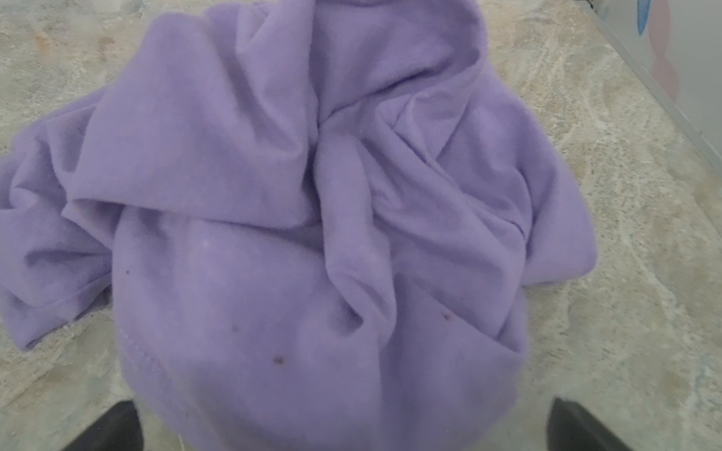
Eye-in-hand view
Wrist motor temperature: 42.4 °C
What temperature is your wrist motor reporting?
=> My wrist motor is reporting 42.4 °C.
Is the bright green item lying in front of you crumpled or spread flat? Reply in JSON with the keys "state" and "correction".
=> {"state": "crumpled", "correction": "The item is light purple, not bright green."}
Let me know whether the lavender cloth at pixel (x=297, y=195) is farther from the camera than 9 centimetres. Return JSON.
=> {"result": true}
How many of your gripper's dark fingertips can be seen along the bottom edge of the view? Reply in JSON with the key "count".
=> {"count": 2}
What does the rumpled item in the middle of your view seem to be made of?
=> Soft fabric
